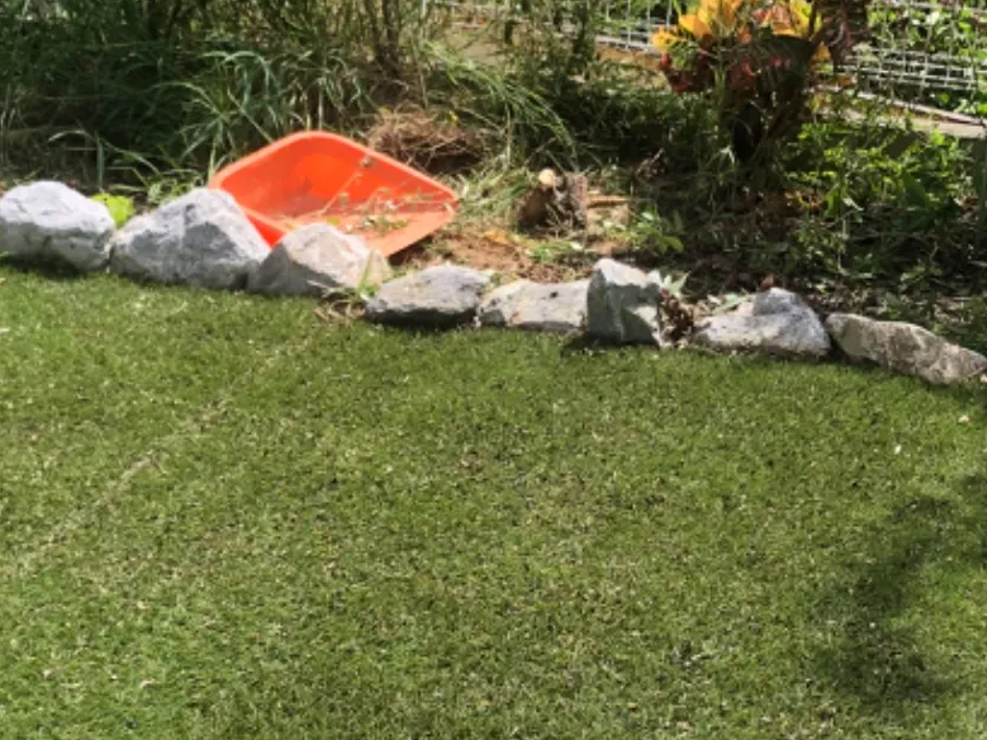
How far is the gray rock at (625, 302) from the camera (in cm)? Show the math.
Opposite edges: (618, 261), (618, 344)
Real span ≈ 21.6 cm
Apparent span = 344 − 261 = 83 px
Focal length ≈ 1770 px
Distance from the camera = focal length × real span / apparent span = 1770 × 21.6 / 83 = 460.6 cm
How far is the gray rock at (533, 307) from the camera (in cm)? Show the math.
Opposite edges: (478, 307), (586, 307)
Real span ≈ 29.0 cm
Apparent span = 586 − 478 = 108 px
Distance from the camera = focal length × real span / apparent span = 1770 × 29.0 / 108 = 475.3 cm
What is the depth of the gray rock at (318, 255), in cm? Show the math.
Opposite edges: (259, 263), (388, 271)
Real span ≈ 35.9 cm
Apparent span = √((388 − 259)² + (271 − 263)²) = 129 px
Distance from the camera = focal length × real span / apparent span = 1770 × 35.9 / 129 = 492.6 cm
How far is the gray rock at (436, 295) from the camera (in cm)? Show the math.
Opposite edges: (366, 300), (481, 300)
Real span ≈ 30.8 cm
Apparent span = 481 − 366 = 115 px
Distance from the camera = focal length × real span / apparent span = 1770 × 30.8 / 115 = 474.1 cm
